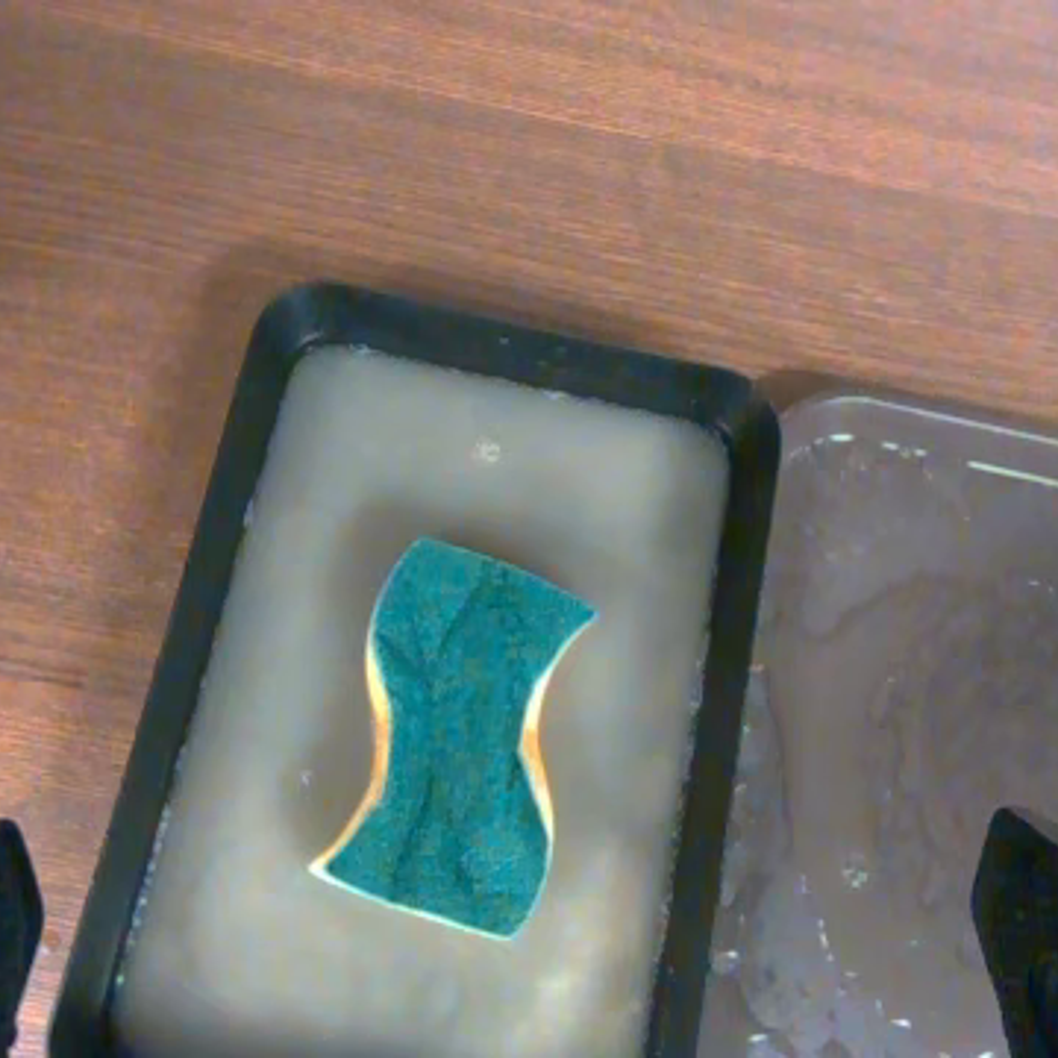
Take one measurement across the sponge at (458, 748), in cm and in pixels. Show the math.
Physical size ≈ 11.1 cm
Edges: (419, 913), (503, 561)
Apparent size = √((503 − 419)² + (913 − 561)²) = 362 px
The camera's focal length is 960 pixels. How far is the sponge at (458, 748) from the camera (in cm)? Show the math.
Distance = focal length × physical size / apparent size = 960 × 11.1 / 362 = 29.4 cm
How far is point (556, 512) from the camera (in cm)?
36.0
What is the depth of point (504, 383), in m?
0.371
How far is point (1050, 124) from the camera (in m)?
0.437
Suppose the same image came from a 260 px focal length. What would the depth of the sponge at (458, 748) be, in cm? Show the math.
Distance = focal length × physical size / apparent size = 260 × 11.1 / 362 = 8.0 cm
